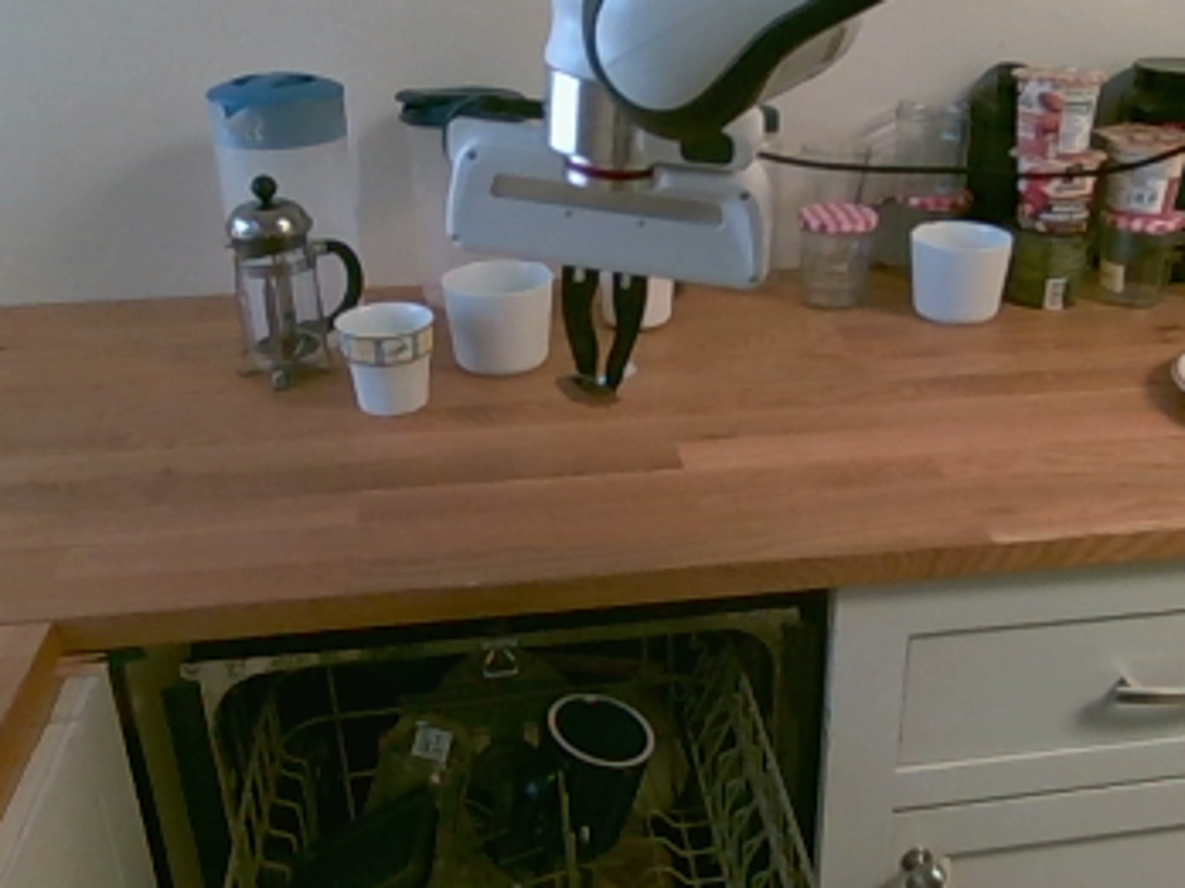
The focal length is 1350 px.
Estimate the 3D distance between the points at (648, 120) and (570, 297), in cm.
21.7
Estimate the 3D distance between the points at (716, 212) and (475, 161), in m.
0.147
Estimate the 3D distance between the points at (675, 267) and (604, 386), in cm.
10.2
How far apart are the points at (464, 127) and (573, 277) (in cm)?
11.1
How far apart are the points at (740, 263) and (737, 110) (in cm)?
18.1
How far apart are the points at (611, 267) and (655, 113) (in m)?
0.195
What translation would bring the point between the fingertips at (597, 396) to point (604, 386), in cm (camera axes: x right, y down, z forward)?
0.5, -0.6, -1.8
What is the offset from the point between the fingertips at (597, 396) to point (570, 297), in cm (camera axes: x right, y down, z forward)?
-1.5, -6.1, -4.5
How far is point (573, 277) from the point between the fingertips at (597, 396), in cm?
9.0
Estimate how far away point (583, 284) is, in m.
0.841
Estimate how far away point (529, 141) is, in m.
0.799
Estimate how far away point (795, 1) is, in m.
0.597
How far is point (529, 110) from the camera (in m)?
0.799
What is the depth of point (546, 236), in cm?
82.2
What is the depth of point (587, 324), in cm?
85.5
